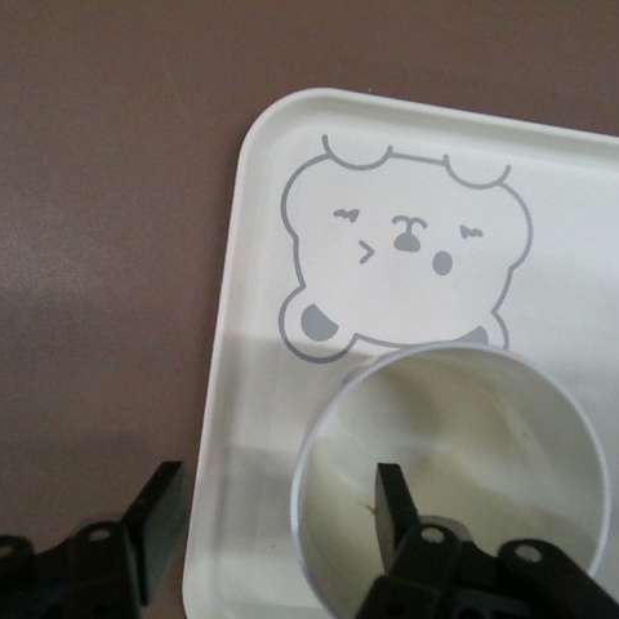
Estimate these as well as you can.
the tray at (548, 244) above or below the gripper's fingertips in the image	above
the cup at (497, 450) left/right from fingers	right 0.07 meters
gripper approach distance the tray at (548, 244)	0.05 meters
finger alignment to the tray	right 0.11 meters; up 0.09 meters
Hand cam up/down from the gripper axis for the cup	up
